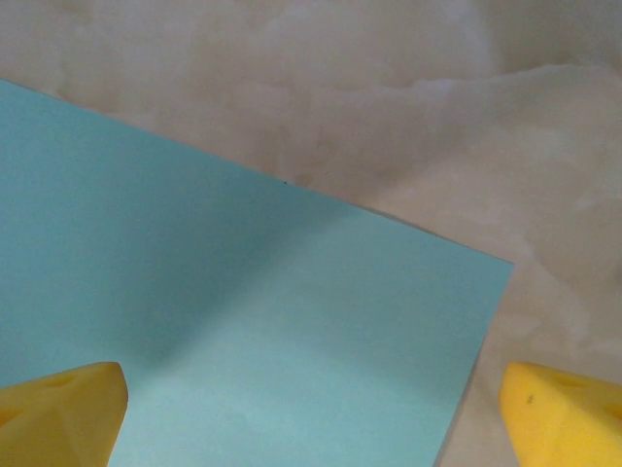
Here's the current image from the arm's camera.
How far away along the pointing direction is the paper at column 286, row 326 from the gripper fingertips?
20 millimetres.

